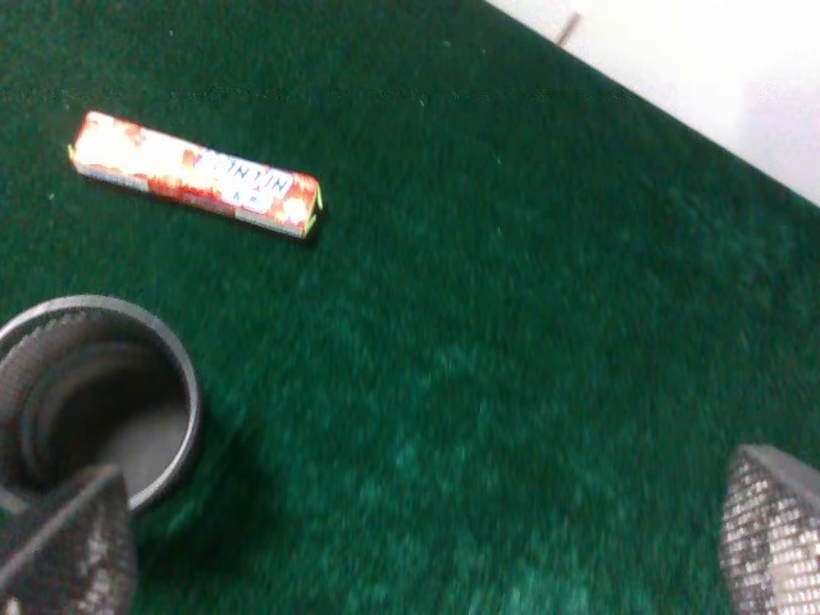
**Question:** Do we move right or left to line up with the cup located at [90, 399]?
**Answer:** Left

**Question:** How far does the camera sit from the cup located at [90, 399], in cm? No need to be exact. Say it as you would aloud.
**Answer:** Thirty-nine centimetres

